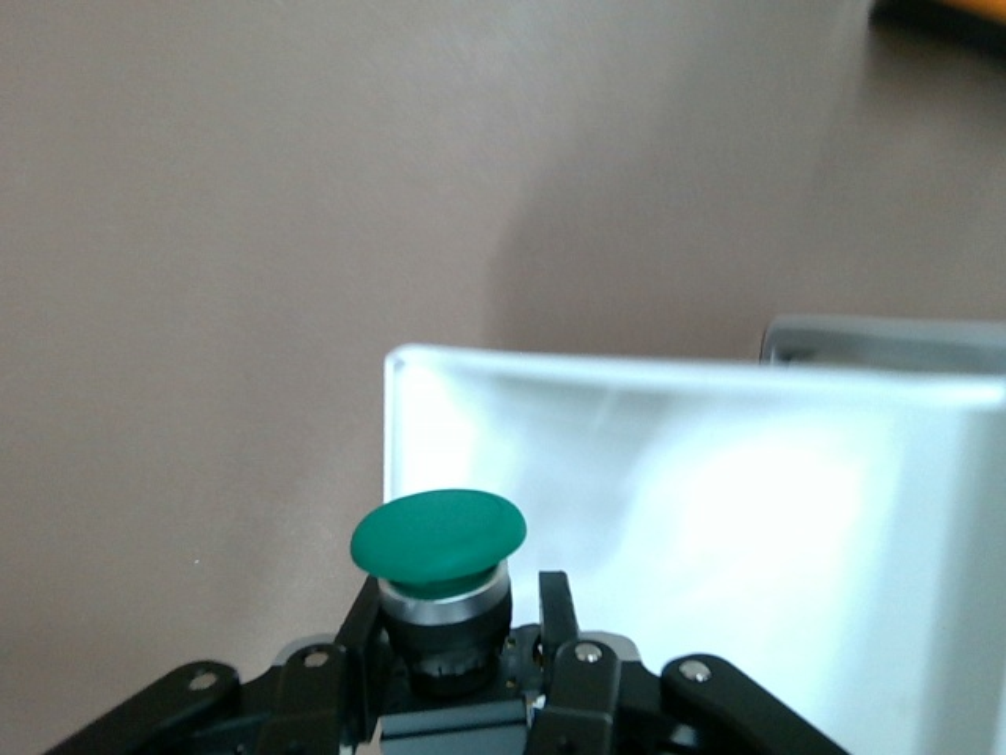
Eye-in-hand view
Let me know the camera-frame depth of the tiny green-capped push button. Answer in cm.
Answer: 12.6 cm.
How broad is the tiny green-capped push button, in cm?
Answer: 3.6 cm.
